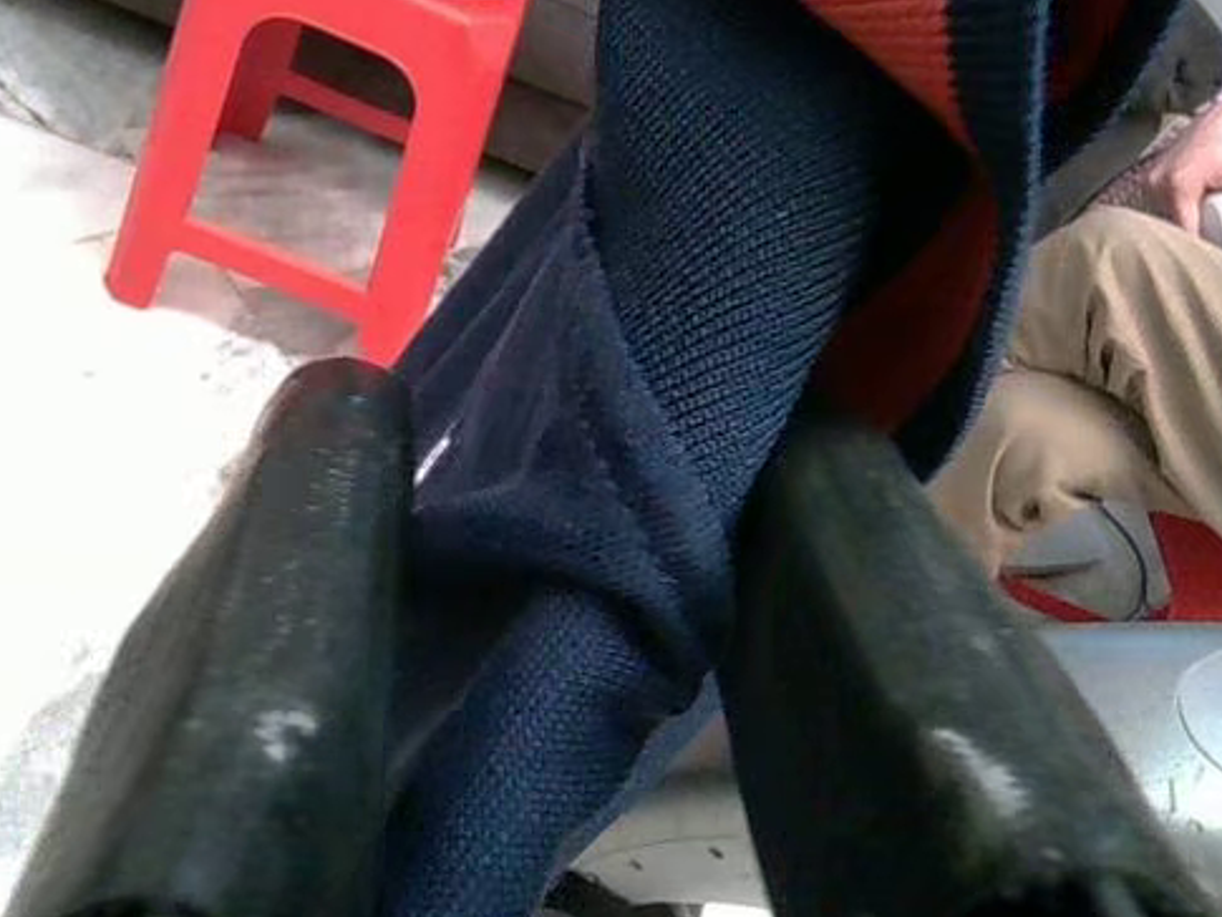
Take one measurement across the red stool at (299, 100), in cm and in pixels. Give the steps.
Actual span ≈ 27.8 cm
Opposite edges: (170, 61), (476, 155)
Span in pixels = sqrt((476 - 170)^2 + (155 - 61)^2) = 320 px
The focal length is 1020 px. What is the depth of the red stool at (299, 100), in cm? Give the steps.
Distance from the camera = focal length * actual span / span in pixels = 1020 * 27.8 / 320 = 88.6 cm
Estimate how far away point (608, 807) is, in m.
0.075
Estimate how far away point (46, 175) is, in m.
1.124
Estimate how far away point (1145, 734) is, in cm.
26.1
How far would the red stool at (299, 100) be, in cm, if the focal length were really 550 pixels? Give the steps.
Distance from the camera = focal length * actual span / span in pixels = 550 * 27.8 / 320 = 47.8 cm
